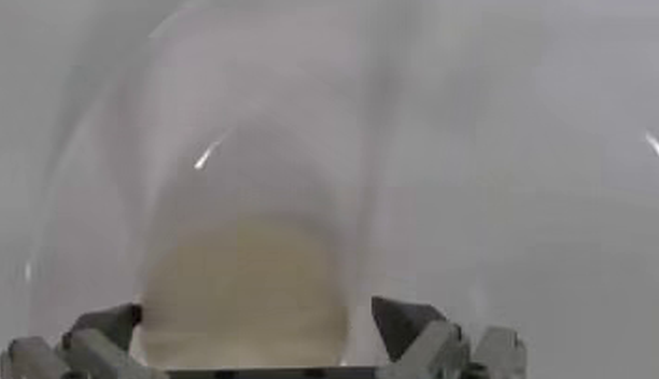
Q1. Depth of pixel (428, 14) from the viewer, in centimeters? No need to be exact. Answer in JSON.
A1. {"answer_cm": 25}

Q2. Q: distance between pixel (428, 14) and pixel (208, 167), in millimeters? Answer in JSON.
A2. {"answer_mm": 107}

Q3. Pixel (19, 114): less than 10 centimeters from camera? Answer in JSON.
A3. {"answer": false}

